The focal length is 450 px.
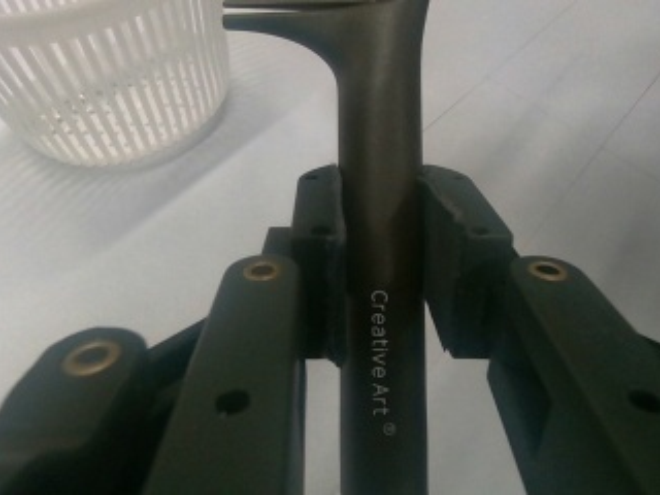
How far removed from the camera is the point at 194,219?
0.783 ft

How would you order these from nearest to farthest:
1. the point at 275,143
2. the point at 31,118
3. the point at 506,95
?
the point at 31,118 < the point at 275,143 < the point at 506,95

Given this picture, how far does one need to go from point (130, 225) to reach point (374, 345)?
18.1 centimetres

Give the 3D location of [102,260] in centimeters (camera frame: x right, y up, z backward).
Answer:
(-11.1, -0.7, -22.3)

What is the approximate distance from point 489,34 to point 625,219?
182 millimetres

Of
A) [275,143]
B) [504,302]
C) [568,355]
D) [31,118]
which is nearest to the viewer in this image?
[568,355]

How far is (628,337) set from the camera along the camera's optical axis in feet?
0.205

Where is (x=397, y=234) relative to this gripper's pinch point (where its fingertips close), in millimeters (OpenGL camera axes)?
(5, -2, 12)

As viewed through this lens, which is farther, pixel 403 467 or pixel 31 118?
pixel 31 118

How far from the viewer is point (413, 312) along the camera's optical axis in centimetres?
9.6

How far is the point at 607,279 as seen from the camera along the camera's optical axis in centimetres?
23.5

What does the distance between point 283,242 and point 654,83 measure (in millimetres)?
369

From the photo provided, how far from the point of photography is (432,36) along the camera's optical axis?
1.105 ft

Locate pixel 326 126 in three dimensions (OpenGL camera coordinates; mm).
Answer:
(-2, 75, -280)

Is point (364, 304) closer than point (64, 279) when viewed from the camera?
Yes

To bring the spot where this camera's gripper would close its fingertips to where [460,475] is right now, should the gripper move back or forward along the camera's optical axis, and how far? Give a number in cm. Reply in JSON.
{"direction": "forward", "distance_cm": 7.4}

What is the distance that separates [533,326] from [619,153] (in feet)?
0.922

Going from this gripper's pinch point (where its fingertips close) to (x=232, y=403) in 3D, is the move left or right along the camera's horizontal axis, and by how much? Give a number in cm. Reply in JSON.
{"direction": "left", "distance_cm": 2.2}

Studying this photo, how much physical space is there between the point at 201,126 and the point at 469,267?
228mm

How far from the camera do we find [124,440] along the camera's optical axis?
5.7 centimetres

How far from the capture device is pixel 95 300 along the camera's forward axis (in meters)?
0.212

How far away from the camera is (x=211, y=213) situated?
0.790ft

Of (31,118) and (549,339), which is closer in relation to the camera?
(549,339)

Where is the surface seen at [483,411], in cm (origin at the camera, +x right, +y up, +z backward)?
(6.8, -7.3, -19.5)

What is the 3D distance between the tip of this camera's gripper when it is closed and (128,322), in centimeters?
14.7

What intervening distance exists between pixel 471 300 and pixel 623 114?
0.305 meters

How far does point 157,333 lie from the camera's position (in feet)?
0.674
